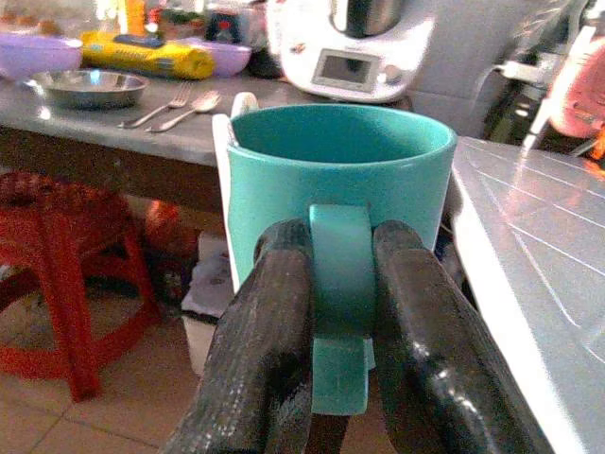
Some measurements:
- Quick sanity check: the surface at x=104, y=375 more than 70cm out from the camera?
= Yes.
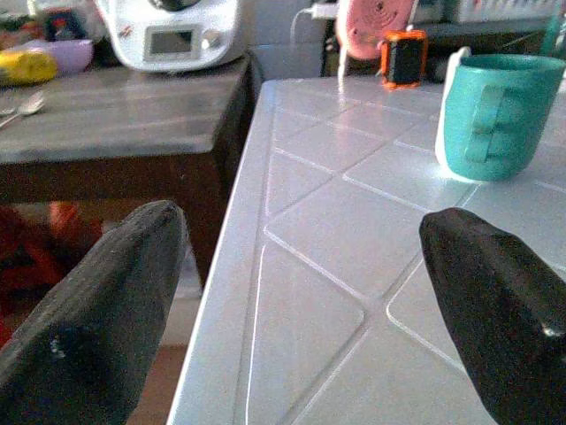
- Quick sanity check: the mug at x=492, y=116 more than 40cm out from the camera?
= No.
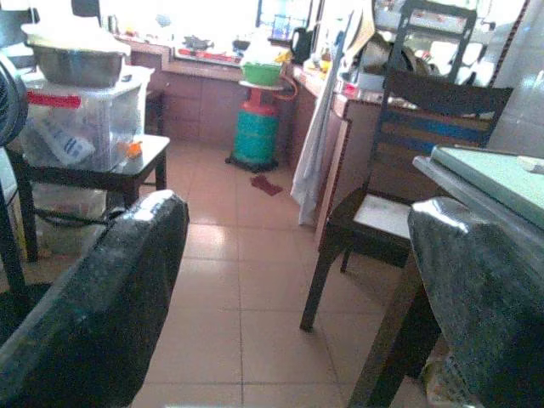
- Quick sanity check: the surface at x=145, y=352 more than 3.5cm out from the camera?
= Yes.
